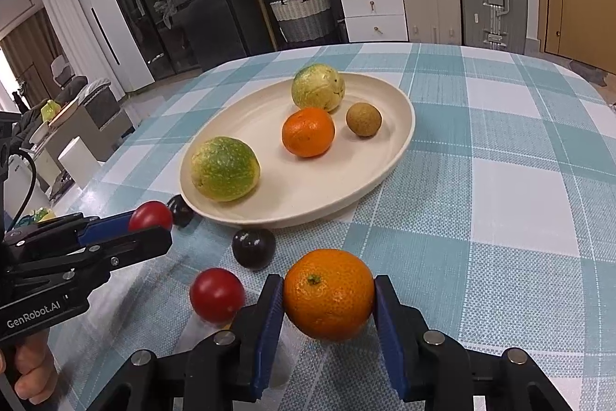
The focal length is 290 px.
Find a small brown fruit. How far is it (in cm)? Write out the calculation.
Position in the image: (364, 119)
Opposite edges: (348, 109), (378, 129)
Span in pixels = √((378 − 348)² + (129 − 109)²) = 36 px
True span ≈ 2.8 cm
Depth = focal length × true span / span in pixels = 290 × 2.8 / 36 = 22.6 cm
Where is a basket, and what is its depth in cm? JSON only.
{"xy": [304, 16], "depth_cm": 141.7}
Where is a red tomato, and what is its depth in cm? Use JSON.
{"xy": [217, 291], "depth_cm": 13.7}
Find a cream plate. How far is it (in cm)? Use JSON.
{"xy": [297, 190], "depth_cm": 20.4}
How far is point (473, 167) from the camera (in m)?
0.184
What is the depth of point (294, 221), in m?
0.163
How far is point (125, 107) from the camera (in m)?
2.435
